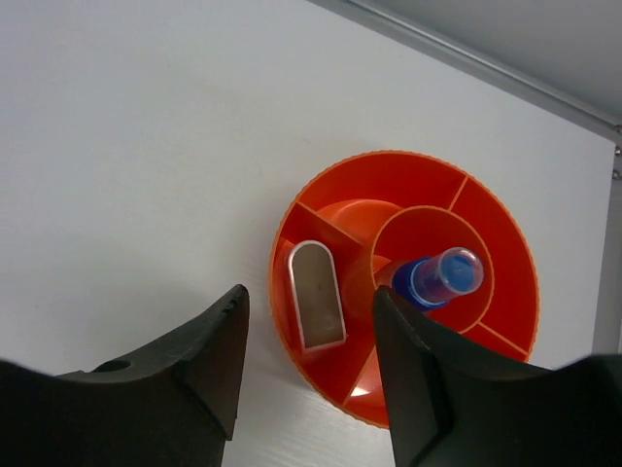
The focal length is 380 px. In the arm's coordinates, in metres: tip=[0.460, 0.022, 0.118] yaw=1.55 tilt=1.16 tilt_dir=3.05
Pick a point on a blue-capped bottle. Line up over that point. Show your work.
Blue-capped bottle: pixel (437, 277)
Going straight down, the gripper lands at: (292, 314)
Gap right in the image: about 0.043 m
Gap up in the image: about 0.004 m
Image right, in the arm's axes = (cos(yaw), sin(yaw)) = (cos(1.55), sin(1.55)) = (0.021, 1.000)
Image up, in the arm's axes = (-sin(yaw), cos(yaw)) = (-1.000, 0.021)
Move = gap right * image right + gap up * image up = 0.043 * (0.021, 1.000) + 0.004 * (-1.000, 0.021) = (-0.003, 0.043) m
Goal = tip + move = (0.460, 0.022) + (-0.003, 0.043) = (0.457, 0.065) m
Length of the move = sqrt((-0.003)^2 + 0.043^2) = 0.043 m
Lined up to begin with (within 0.02 m)? 0.043 >= 0.02, so no
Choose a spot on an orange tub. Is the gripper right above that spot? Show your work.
Orange tub: pixel (389, 175)
Going straight down, the gripper lands at: (292, 314)
Gap right in the image: about 0.059 m
Gap up in the image: about 0.086 m
Image right, in the arm's axes = (cos(yaw), sin(yaw)) = (cos(1.55), sin(1.55)) = (0.021, 1.000)
Image up, in the arm's axes = (-sin(yaw), cos(yaw)) = (-1.000, 0.021)
Move = gap right * image right + gap up * image up = 0.059 * (0.021, 1.000) + 0.086 * (-1.000, 0.021) = (-0.085, 0.061) m
Goal = tip + move = (0.460, 0.022) + (-0.085, 0.061) = (0.375, 0.083) m
Length of the move = sqrt((-0.085)^2 + 0.061^2) = 0.105 m
Lined up (within 0.02 m)? 0.105 >= 0.02, so no
